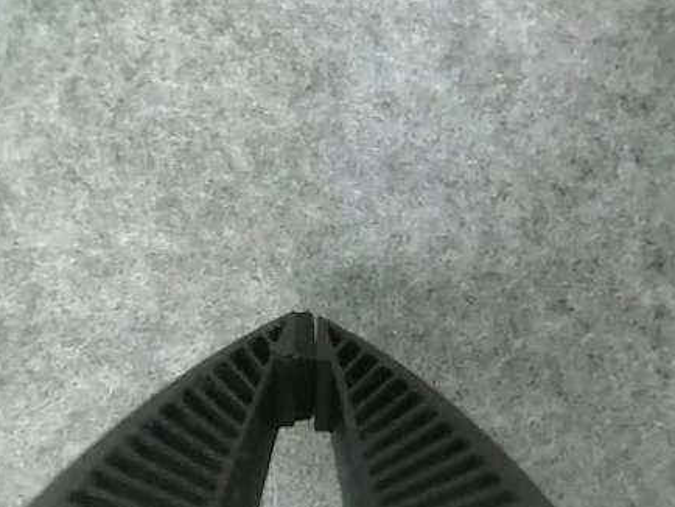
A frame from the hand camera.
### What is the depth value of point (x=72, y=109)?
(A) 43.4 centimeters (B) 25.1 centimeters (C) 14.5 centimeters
(C)

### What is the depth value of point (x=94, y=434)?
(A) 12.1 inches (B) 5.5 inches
(B)

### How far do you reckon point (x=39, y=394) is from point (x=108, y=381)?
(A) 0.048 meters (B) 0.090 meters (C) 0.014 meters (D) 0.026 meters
(C)

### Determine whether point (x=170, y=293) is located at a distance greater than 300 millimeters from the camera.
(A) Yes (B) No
(B)

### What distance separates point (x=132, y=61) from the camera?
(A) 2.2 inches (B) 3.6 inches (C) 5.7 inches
(C)

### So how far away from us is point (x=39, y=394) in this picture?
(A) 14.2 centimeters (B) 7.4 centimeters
(A)

